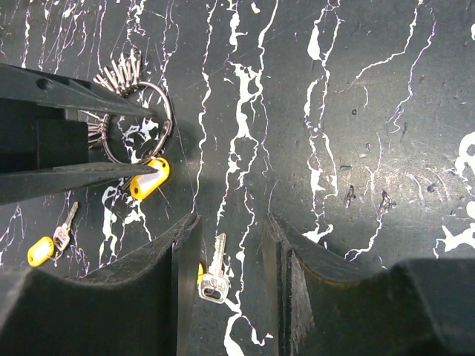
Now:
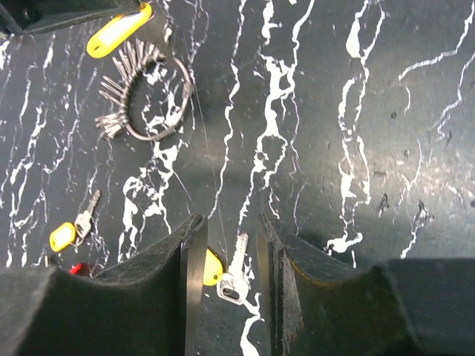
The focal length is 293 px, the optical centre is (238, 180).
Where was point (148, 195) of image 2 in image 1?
[126, 203]
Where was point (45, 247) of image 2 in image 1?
[23, 263]
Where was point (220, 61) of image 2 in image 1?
[192, 69]
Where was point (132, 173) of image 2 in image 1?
[110, 183]
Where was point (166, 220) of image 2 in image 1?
[146, 226]
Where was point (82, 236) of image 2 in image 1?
[61, 249]
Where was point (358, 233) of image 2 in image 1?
[329, 225]
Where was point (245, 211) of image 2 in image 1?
[221, 211]
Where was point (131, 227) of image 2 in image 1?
[111, 236]
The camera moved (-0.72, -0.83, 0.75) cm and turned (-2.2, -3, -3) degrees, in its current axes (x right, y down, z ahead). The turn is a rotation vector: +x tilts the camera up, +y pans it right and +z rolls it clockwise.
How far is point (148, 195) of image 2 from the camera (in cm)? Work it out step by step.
Same point in image 1: (126, 203)
Lens distortion: small
Corrected for the turn = (126, 203) rotated by (2.2, 3, 3) degrees = (143, 186)
Disparity in y = 186 − 195 = -9 px, too small to triangulate
Estimated depth ≈ 27.1 cm
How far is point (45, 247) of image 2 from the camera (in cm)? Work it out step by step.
Same point in image 1: (23, 263)
Lens distortion: small
Corrected for the turn = (23, 263) rotated by (2.2, 3, 3) degrees = (44, 238)
Disparity in y = 238 − 247 = -9 px, too small to triangulate
Estimated depth ≈ 33.6 cm
